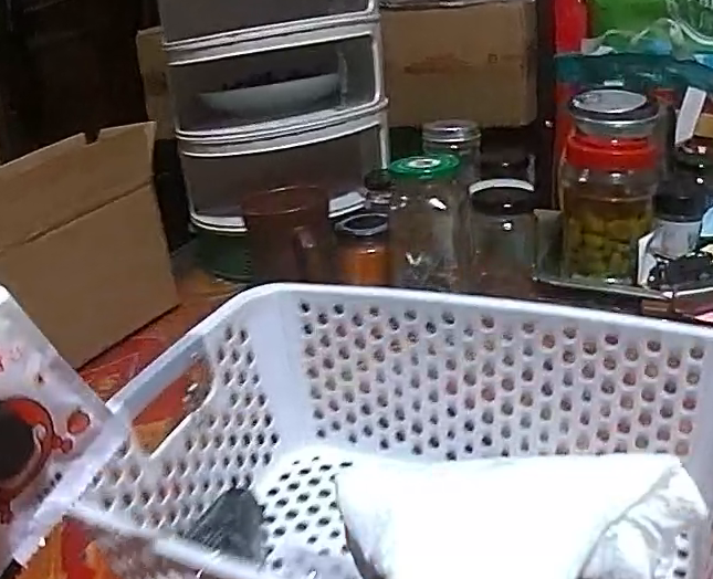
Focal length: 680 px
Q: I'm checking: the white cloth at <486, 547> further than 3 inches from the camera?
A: Yes.
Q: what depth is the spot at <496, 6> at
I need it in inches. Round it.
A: About 38 inches.
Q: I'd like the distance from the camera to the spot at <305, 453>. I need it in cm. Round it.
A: About 45 centimetres.
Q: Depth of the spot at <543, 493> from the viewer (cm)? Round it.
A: About 12 centimetres.
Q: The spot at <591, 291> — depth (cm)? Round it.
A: About 64 centimetres.
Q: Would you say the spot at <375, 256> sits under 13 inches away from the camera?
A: No.
